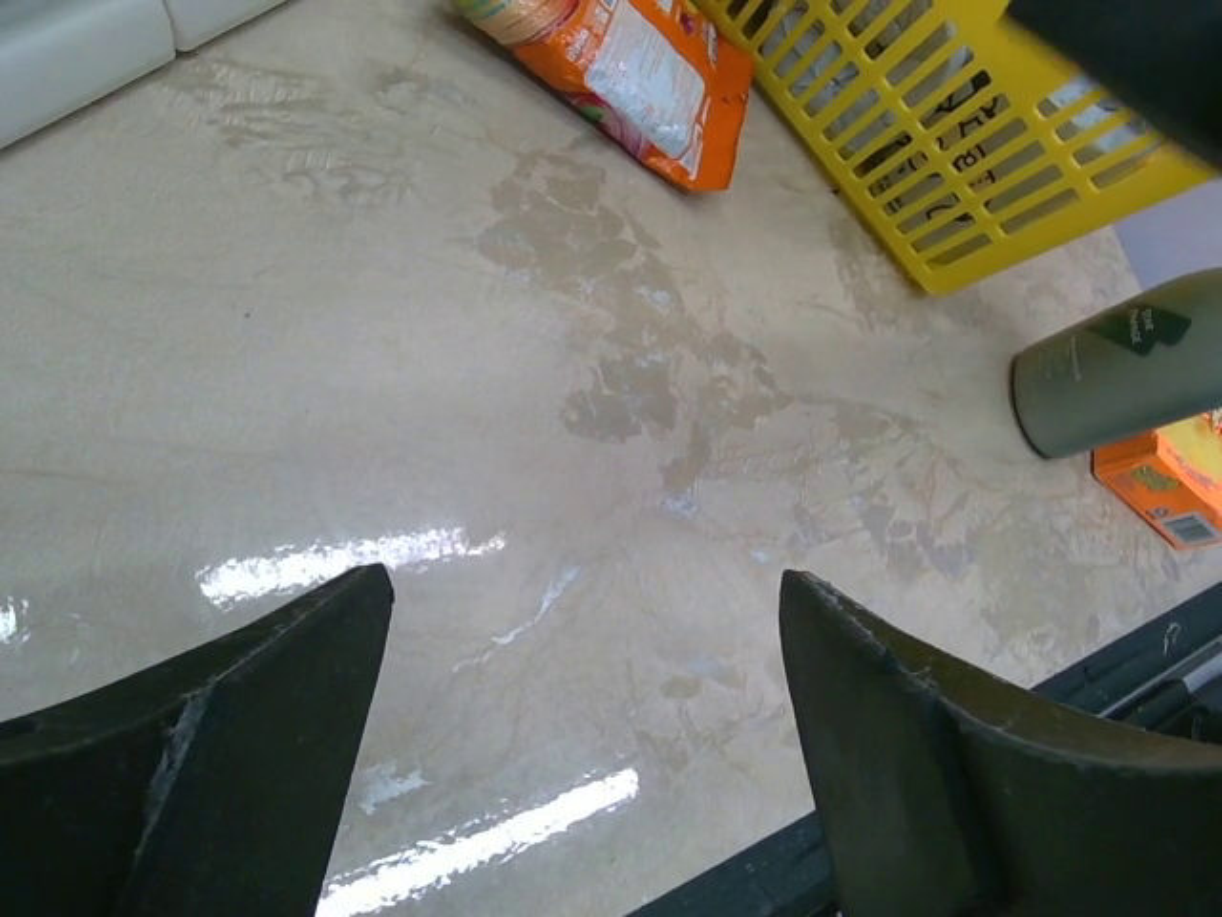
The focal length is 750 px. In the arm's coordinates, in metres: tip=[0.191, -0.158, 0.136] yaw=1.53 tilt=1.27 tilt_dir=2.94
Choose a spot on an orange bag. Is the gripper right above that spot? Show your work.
Orange bag: at (646, 67)
Going straight down, the gripper lands at: (421, 662)
Offset right in the picture ≈ 0.072 m
Offset up in the picture ≈ 0.283 m
Picture right, in the arm's axes = (cos(yaw), sin(yaw)) = (cos(1.53), sin(1.53)) = (0.041, 0.999)
Picture up, in the arm's axes = (-sin(yaw), cos(yaw)) = (-0.999, 0.041)
Move = offset right × picture right + offset up × picture up = 0.072 × (0.041, 0.999) + 0.283 × (-0.999, 0.041) = (-0.280, 0.084) m
Goal = tip + move = (0.191, -0.158) + (-0.280, 0.084) = (-0.089, -0.074) m
Distance to move = √((-0.280)² + 0.084²) = 0.292 m
Lined up (within 0.02 m)? 0.292 ≥ 0.02, so no
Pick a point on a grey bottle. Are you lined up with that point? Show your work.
Grey bottle: at (1131, 371)
Going straight down, the gripper lands at: (421, 662)
Offset right in the picture ≈ 0.367 m
Offset up in the picture ≈ 0.174 m
Picture right, in the arm's axes = (cos(yaw), sin(yaw)) = (cos(1.53), sin(1.53)) = (0.041, 0.999)
Picture up, in the arm's axes = (-sin(yaw), cos(yaw)) = (-0.999, 0.041)
Move = offset right × picture right + offset up × picture up = 0.367 × (0.041, 0.999) + 0.174 × (-0.999, 0.041) = (-0.159, 0.374) m
Goal = tip + move = (0.191, -0.158) + (-0.159, 0.374) = (0.032, 0.216) m
Distance to move = √((-0.159)² + 0.374²) = 0.406 m
Lined up (within 0.02 m)? 0.406 ≥ 0.02, so no
